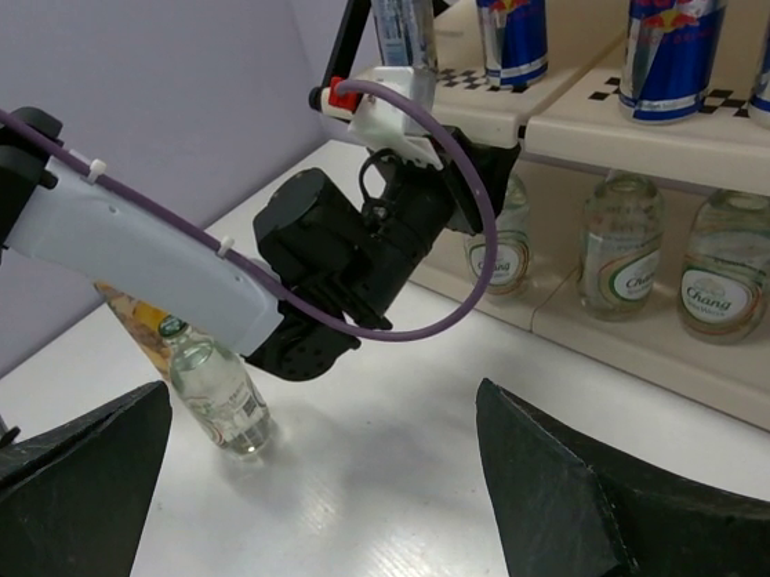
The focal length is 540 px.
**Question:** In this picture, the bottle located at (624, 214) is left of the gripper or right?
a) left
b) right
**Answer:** b) right

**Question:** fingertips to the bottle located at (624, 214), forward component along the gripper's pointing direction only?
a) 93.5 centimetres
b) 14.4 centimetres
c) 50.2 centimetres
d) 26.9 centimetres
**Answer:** d) 26.9 centimetres

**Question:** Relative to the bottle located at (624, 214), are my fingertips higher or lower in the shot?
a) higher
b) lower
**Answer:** b) lower

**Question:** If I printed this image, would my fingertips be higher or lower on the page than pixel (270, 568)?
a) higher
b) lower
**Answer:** a) higher

